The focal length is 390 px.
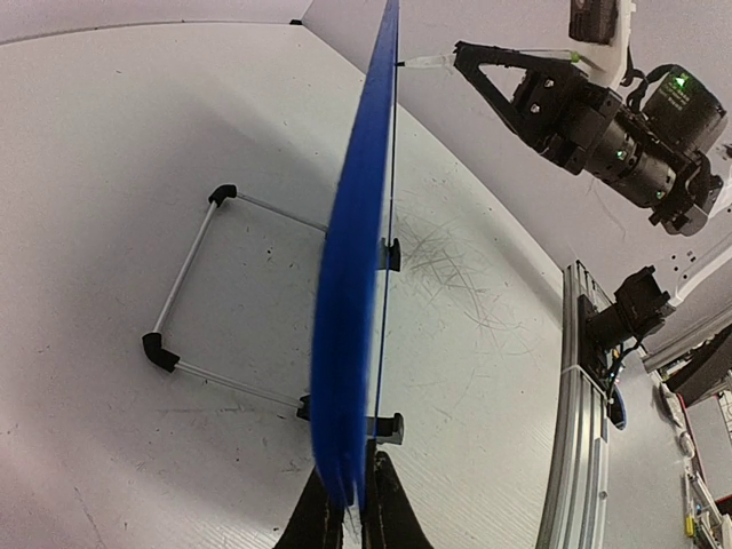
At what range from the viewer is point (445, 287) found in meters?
0.407

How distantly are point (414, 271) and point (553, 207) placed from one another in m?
0.429

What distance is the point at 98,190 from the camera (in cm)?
23.5

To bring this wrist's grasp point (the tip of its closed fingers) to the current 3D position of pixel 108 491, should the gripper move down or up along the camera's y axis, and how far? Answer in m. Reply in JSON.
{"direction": "down", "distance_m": 0.059}

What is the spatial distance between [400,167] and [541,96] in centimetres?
29.6

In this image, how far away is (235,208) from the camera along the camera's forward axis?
30.2cm

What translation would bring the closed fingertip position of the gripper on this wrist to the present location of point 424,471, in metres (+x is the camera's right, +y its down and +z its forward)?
(0.050, 0.098, 0.163)

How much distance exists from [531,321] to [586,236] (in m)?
0.300

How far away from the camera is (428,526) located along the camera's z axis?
228 mm

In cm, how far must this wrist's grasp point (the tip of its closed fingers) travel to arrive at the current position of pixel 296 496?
13.7

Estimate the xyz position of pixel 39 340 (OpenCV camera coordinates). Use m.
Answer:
(-0.173, 0.040, 0.162)

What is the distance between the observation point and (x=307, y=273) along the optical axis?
30.8 cm

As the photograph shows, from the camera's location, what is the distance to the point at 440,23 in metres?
0.611

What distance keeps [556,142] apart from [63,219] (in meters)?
0.330

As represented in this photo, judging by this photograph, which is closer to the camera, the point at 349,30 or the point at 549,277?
the point at 549,277

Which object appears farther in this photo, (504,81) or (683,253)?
(504,81)

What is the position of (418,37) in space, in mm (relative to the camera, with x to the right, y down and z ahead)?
(117, -435, 643)

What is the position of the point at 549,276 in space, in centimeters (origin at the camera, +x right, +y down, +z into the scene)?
(33.8, 1.5, 62.5)

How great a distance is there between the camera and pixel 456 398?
319mm

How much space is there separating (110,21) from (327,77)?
1.127 feet

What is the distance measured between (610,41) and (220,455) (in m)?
0.361

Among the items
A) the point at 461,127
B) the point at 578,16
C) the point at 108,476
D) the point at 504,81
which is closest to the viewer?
the point at 108,476

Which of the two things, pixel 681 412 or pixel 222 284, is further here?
pixel 681 412

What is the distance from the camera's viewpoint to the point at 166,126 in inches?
12.22

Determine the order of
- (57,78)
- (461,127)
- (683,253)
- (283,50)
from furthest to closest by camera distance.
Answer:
(461,127) → (283,50) → (683,253) → (57,78)

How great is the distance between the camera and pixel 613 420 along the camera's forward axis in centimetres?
45.7

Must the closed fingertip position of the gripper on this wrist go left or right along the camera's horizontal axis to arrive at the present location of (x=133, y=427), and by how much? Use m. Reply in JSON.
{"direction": "left", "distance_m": 0.118}
